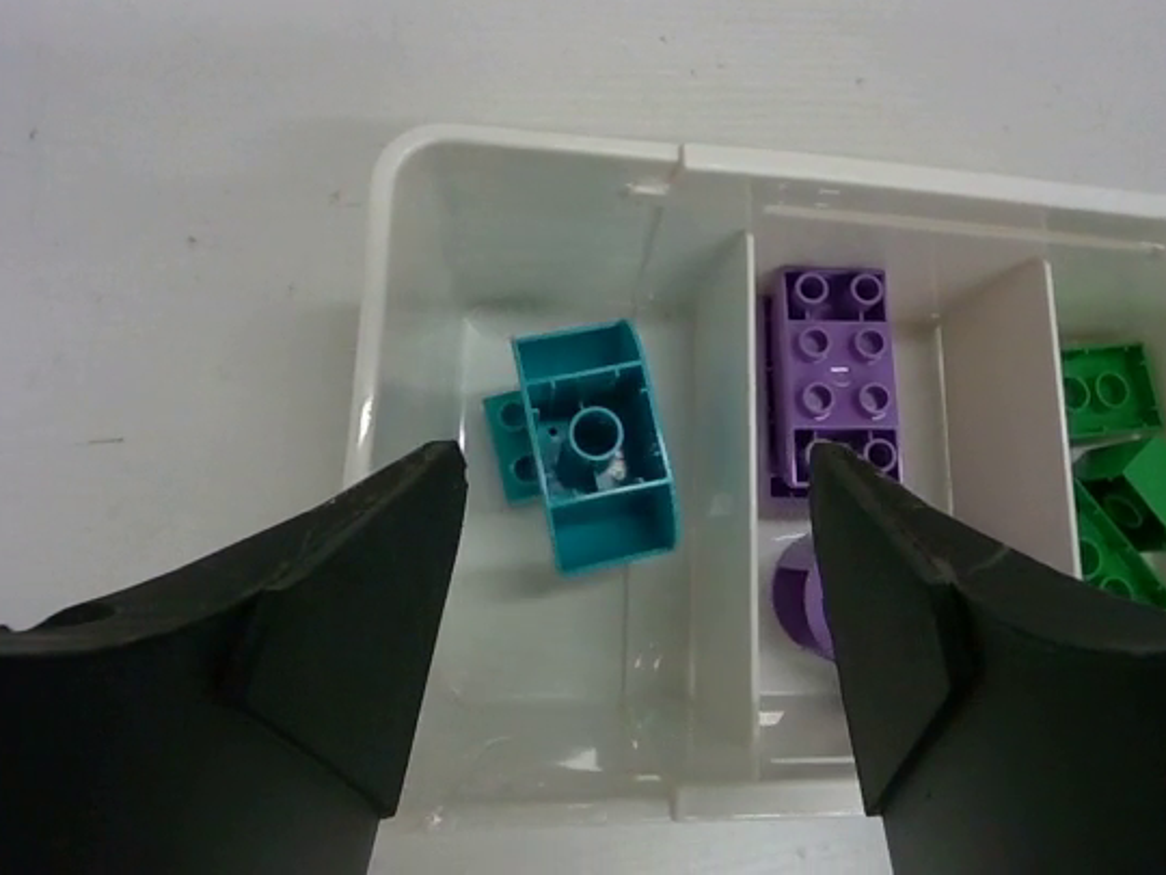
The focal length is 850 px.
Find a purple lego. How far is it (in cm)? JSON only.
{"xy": [828, 322], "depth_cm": 24.0}
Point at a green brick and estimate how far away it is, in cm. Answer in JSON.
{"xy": [1162, 508], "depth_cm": 25.8}
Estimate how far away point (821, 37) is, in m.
0.320
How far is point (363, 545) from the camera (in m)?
0.100
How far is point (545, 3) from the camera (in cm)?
30.1
